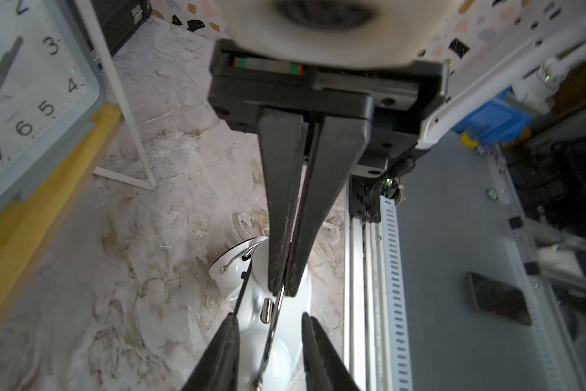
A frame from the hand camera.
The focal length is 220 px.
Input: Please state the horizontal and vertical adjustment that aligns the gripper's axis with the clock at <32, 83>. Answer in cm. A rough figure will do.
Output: 17 cm to the left, 9 cm up.
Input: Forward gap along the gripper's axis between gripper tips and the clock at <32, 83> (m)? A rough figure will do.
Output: 0.11 m.
